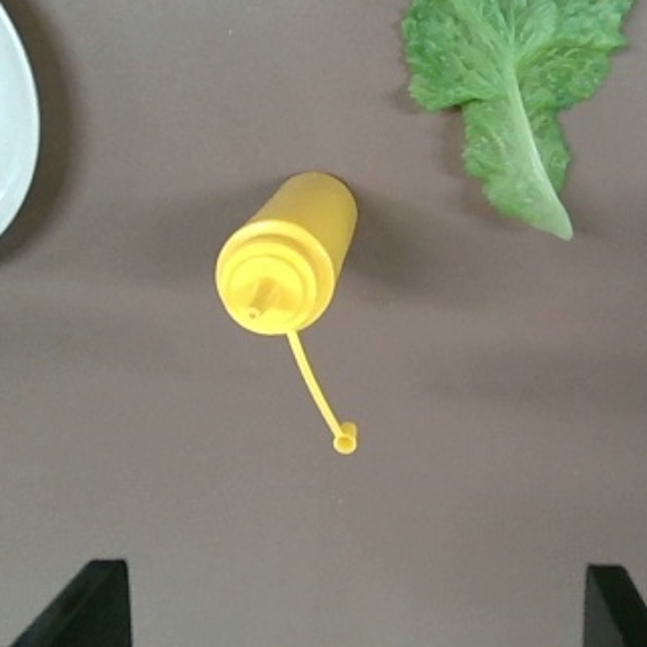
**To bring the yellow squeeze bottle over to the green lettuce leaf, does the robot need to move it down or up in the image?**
up

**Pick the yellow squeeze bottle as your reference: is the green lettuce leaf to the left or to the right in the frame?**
right

